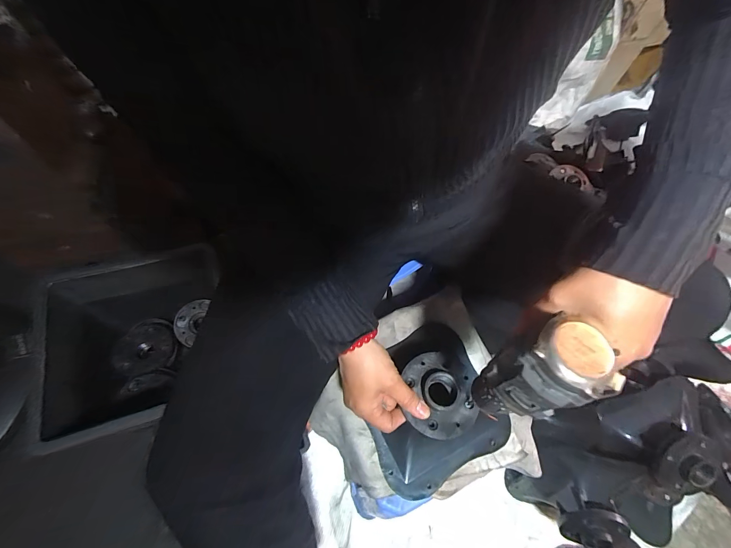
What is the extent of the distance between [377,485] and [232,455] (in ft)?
0.582

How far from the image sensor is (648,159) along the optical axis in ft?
0.761

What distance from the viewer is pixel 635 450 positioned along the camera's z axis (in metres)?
0.502

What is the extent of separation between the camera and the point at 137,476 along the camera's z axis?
24.87 inches

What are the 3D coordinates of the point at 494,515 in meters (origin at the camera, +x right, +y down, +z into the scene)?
(0.237, 0.443, 0.591)

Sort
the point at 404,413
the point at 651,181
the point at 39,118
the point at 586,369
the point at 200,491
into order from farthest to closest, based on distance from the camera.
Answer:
the point at 39,118 > the point at 404,413 > the point at 200,491 > the point at 651,181 > the point at 586,369

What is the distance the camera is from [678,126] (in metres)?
0.217

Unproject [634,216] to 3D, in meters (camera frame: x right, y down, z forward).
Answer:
(0.186, -0.040, 0.223)

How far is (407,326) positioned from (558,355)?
29.7 cm

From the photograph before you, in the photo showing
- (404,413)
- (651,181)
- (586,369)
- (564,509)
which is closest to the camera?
(586,369)

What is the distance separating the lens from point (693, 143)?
20.9 centimetres

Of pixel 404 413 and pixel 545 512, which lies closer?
pixel 404 413

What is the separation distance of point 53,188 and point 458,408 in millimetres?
615

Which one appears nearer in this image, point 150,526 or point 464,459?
point 464,459

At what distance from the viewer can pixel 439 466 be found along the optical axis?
1.320ft

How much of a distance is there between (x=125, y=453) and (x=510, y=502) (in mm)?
739

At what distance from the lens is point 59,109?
489 mm

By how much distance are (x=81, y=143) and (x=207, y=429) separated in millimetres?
507

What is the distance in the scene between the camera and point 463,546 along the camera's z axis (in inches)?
22.35

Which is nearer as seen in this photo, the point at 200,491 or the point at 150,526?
the point at 200,491

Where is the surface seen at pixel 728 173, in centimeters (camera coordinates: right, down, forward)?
(23.1, -6.4, 20.5)

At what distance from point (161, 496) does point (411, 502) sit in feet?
0.888

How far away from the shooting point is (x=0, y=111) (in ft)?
1.297
